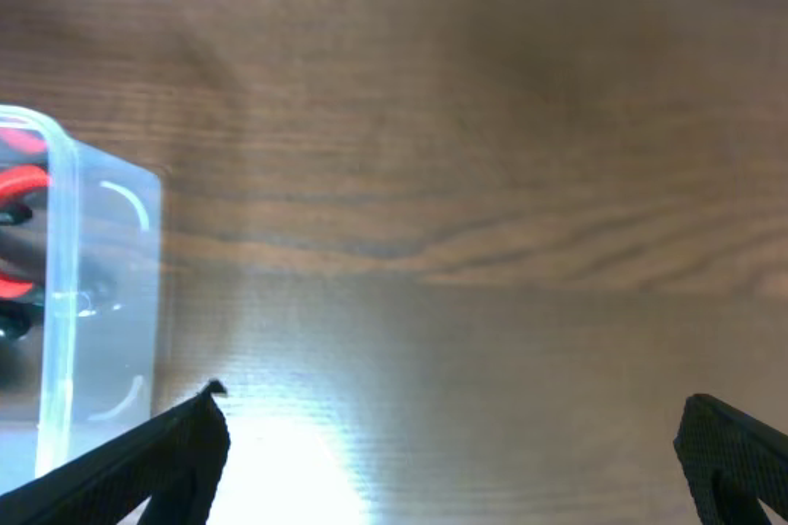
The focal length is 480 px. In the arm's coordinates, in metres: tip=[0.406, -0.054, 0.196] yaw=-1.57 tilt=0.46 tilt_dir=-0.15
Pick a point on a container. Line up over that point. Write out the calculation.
Container: at (67, 376)
Spot straight below the gripper: (426, 323)
Offset right in the image: about -0.154 m
Offset up in the image: about -0.013 m
Image right, in the arm's axes = (cos(yaw), sin(yaw)) = (cos(-1.57), sin(-1.57)) = (0.001, -1.000)
Image up, in the arm's axes = (-sin(yaw), cos(yaw)) = (1.000, 0.001)
Move = offset right * image right + offset up * image up = -0.154 * (0.001, -1.000) + (-0.013) * (1.000, 0.001) = (-0.013, 0.154) m
New position = tip + move = (0.406, -0.054) + (-0.013, 0.154) = (0.393, 0.100) m
Length of the move = sqrt((-0.013)^2 + 0.154^2) = 0.155 m
Lined up to begin with (within 0.02 m)? 0.155 >= 0.02, so no
